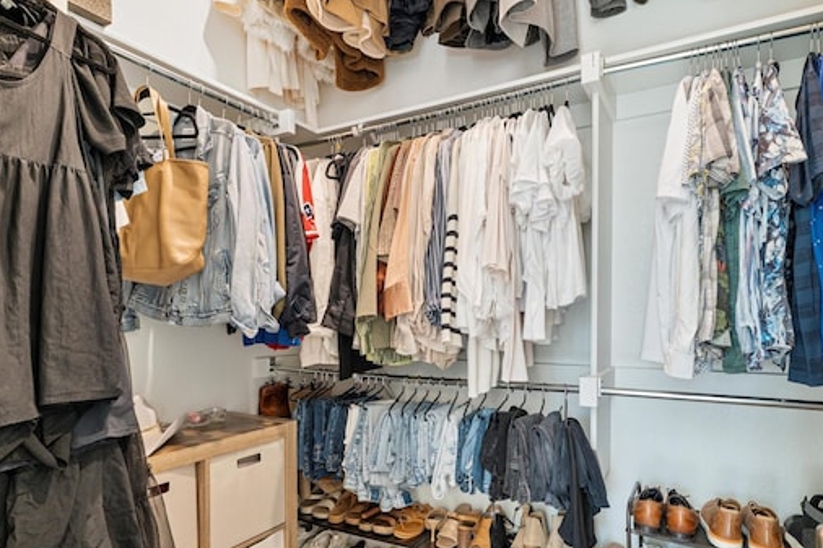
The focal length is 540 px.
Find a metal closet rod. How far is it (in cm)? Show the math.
Location: (435, 379)
Edge pixels: (272, 369), (578, 389)
Size in the image = √((578 - 272)² + (389 - 369)²) = 307 px
Actual size ≈ 138.5 cm
Depth = focal length · actual size / size in the image = 540 · 138.5 / 307 = 243.6 cm
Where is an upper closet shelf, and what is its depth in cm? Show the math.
Location: (454, 104)
Edge pixels: (301, 143), (581, 75)
Size in the image = √((581 - 301)² + (143 - 75)²) = 288 px
Actual size ≈ 124.0 cm
Depth = focal length · actual size / size in the image = 540 · 124.0 / 288 = 232.5 cm
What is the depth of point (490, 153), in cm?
208.2
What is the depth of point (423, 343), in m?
2.222
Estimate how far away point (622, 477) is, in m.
2.345
